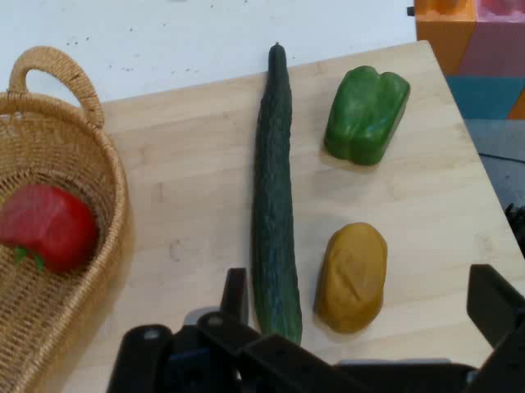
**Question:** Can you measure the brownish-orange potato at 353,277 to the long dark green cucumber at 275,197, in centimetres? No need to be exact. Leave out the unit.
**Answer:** 10

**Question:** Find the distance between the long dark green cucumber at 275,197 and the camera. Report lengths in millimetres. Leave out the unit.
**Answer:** 450

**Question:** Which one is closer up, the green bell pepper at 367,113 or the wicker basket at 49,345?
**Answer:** wicker basket

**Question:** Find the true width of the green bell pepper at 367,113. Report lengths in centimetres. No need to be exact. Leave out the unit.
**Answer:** 6

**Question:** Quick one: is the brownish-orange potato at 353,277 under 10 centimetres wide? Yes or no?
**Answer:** Yes.

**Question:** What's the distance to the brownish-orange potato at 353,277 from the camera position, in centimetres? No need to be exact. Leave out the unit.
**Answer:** 39

